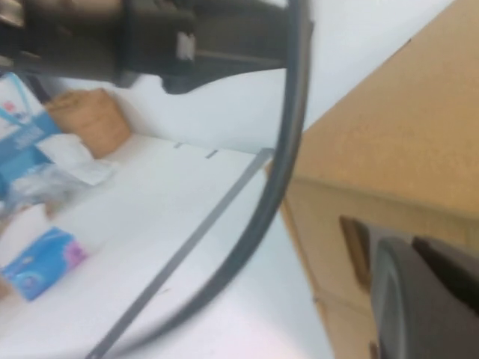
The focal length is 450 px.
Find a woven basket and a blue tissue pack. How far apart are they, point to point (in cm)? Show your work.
Woven basket: pixel (90, 115), depth ≈ 131.0 cm
Blue tissue pack: pixel (55, 253), depth ≈ 85.5 cm
Difference in the image plane ≈ 33.9 cm
Depth difference = 131.0 - 85.5 = 45.5 cm
Distance = √(difference in the image plane² + depth difference²) = √(33.9² + 45.5²) = 56.7 cm
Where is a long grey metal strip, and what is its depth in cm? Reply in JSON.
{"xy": [120, 327], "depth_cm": 68.7}
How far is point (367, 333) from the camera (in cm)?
36.9
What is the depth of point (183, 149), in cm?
117.7
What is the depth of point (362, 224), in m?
0.286
